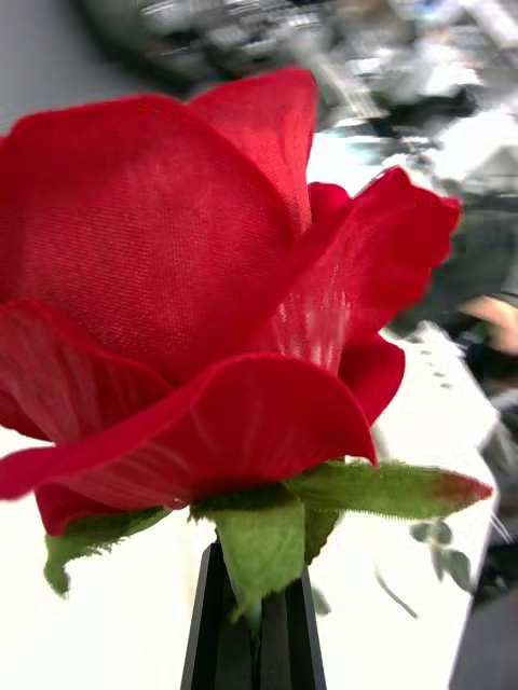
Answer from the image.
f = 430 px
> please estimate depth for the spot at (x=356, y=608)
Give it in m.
0.460 m
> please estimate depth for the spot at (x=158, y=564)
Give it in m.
0.339 m
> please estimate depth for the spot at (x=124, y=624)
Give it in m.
0.301 m
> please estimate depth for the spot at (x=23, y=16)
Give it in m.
1.969 m
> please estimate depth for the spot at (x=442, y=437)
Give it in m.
0.785 m
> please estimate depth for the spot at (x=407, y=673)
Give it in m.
0.461 m
